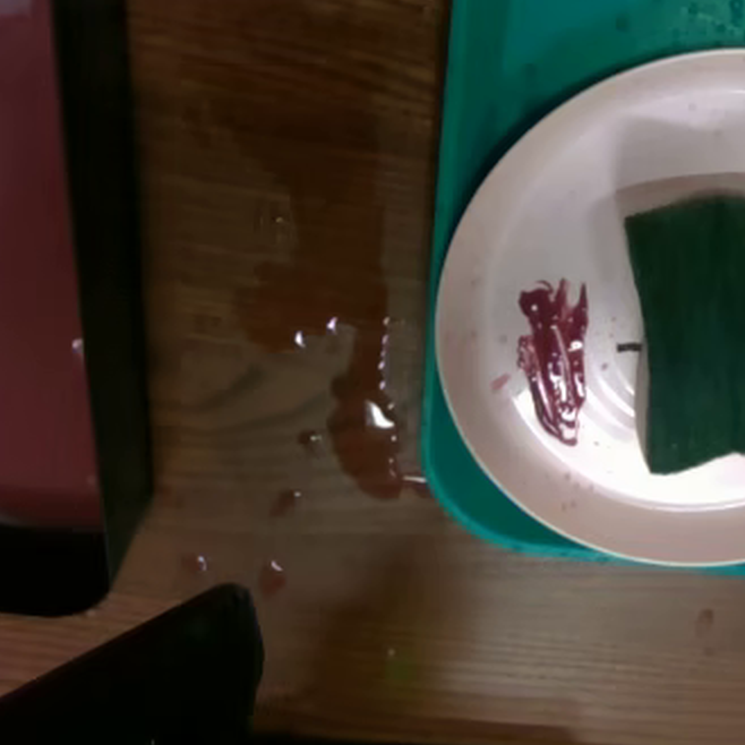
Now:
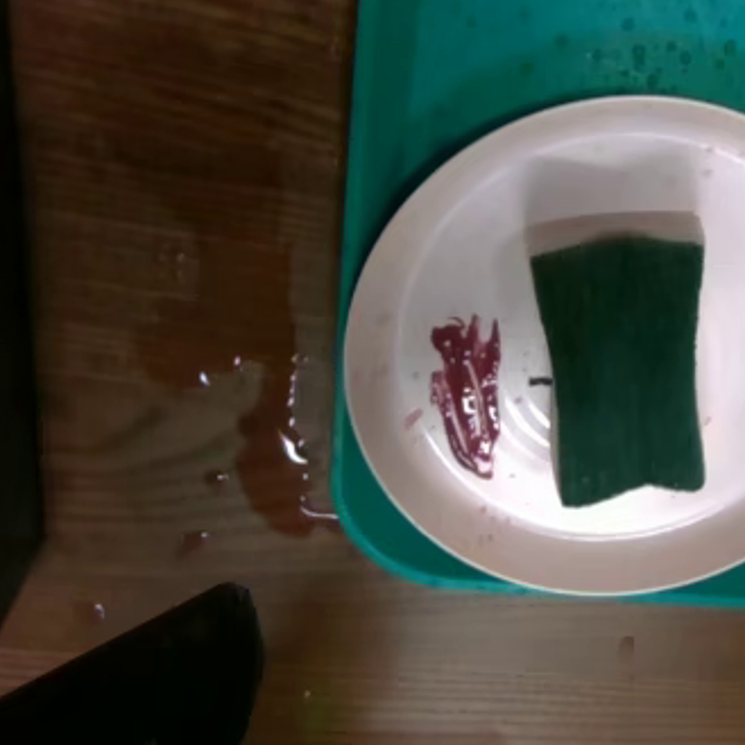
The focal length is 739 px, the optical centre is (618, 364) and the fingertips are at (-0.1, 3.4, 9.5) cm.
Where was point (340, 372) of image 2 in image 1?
[431, 335]
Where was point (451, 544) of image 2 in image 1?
[536, 509]
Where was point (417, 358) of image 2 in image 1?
[506, 322]
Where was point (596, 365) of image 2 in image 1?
[688, 329]
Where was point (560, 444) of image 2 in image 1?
[649, 410]
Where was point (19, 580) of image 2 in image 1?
[131, 531]
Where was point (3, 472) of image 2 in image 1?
[119, 426]
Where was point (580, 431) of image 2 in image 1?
[670, 396]
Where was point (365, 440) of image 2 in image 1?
[454, 402]
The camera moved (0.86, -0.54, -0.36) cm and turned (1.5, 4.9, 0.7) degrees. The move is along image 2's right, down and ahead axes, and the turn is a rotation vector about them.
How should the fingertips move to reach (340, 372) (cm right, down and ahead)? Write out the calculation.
Same point in image 1: (431, 335)
Lens distortion: small
Without the rotation = (431, 335) rotated by (-1.5, -4.9, -0.7) degrees = (362, 357)
Shift in x = 362 - 340 = 22 px
Pixels from centre = 362 - 618 = -256 px
Depth = (focal length * move right - pixels from centre * move ahead) / shift = (739 * 0.86 - (-256) * (-0.36)) / 22 = (635.54 - 92.16) / 22 = 543.38 / 22 = 24.7 cm
Right of the camera = (x - centre x) * depth / focal length = (340 - 618) * 24.7 / 739 = -9.3 cm
Down from the camera = (y - centre y) * depth / focal length = (372 - 364) * 24.7 / 739 = 0.3 cm
From the fingertips = (right, down, depth) - fingertips = (-9.3, 0.3, 24.7) - (-0.1, 3.4, 9.5) = (-9.2, -3.1, 15.2) cm
Between the fingers? no
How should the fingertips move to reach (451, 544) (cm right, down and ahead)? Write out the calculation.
Same point in image 1: (536, 509)
Lens distortion: small
Without the rotation = (536, 509) rotated by (-1.5, -4.9, -0.7) degrees = (473, 533)
Shift in x = 473 - 451 = 22 px
Pixels from centre = 473 - 618 = -145 px
Depth = (focal length * move right - pixels from centre * move ahead) / shift = (739 * 0.86 - (-145) * (-0.36)) / 22 = (635.54 - 52.2) / 22 = 583.34 / 22 = 26.5 cm
Right of the camera = (x - centre x) * depth / focal length = (451 - 618) * 26.5 / 739 = -6.0 cm
Down from the camera = (y - centre y) * depth / focal length = (544 - 364) * 26.5 / 739 = 6.5 cm
From the fingertips = (right, down, depth) - fingertips = (-6.0, 6.5, 26.5) - (-0.1, 3.4, 9.5) = (-5.9, 3.1, 17.0) cm
Between the fingers? no
